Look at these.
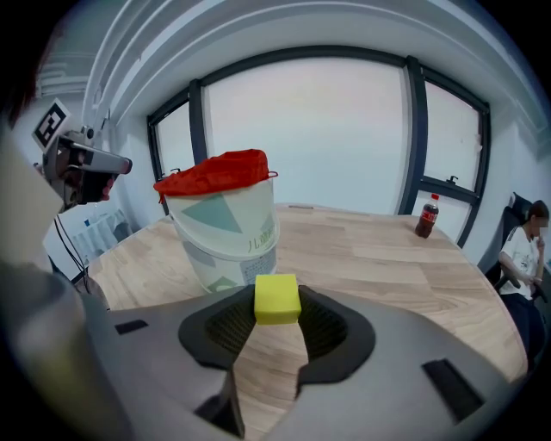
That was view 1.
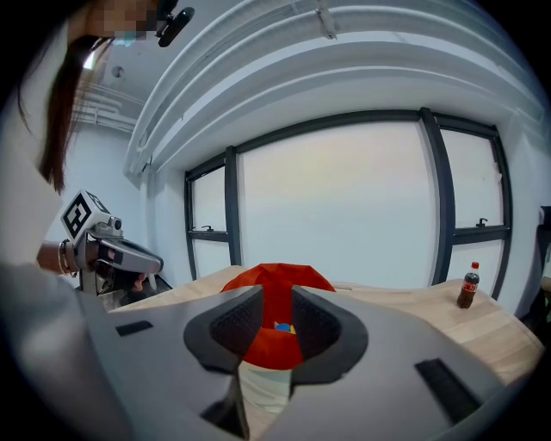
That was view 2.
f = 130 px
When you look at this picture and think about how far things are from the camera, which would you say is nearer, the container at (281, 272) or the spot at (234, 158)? container at (281, 272)
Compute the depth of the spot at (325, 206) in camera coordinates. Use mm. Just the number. 883
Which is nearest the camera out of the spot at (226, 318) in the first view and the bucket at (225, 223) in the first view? spot at (226, 318) in the first view
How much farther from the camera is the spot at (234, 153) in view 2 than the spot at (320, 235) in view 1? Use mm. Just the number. 800
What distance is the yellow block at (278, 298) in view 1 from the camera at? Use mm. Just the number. 100
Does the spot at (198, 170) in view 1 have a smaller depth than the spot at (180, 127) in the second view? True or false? true
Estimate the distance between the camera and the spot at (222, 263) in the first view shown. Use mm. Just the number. 170
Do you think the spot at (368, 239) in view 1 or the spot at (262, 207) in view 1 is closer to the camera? spot at (262, 207) in view 1
